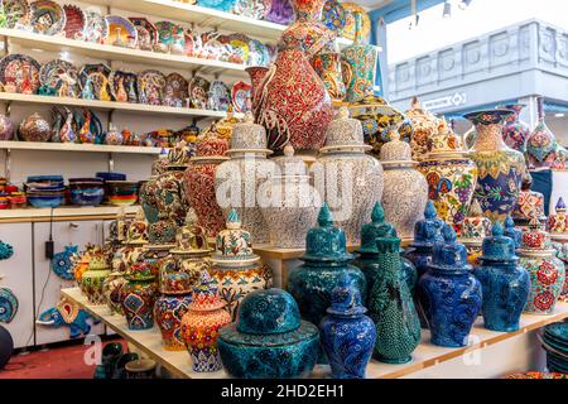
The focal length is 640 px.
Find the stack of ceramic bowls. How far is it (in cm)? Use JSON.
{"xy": [44, 191], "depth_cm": 334.2}
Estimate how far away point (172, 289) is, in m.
1.688
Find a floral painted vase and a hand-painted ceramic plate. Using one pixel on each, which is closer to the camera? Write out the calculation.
Floral painted vase: at (322, 269), depth ≈ 158.3 cm
Hand-painted ceramic plate: at (150, 87), depth ≈ 397.6 cm
Comparison: 158.3 < 397.6
Answer: floral painted vase
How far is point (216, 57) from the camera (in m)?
4.124
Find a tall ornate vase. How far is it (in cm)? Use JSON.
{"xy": [347, 176], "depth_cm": 178.3}
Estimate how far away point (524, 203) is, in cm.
226.3
